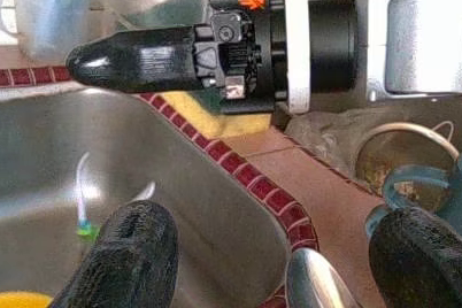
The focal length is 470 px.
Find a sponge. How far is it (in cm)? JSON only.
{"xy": [200, 110], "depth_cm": 40.2}
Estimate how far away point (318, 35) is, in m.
0.218
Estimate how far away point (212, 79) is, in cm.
22.4
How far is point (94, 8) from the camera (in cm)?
44.3
